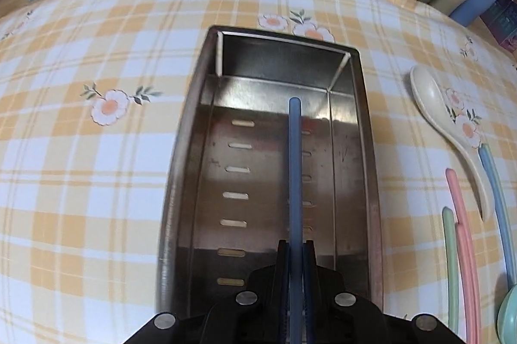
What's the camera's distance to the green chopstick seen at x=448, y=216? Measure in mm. 177
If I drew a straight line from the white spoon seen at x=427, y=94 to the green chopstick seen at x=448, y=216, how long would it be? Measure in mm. 103
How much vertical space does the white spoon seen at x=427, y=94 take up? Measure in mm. 22
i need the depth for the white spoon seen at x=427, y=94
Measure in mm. 198
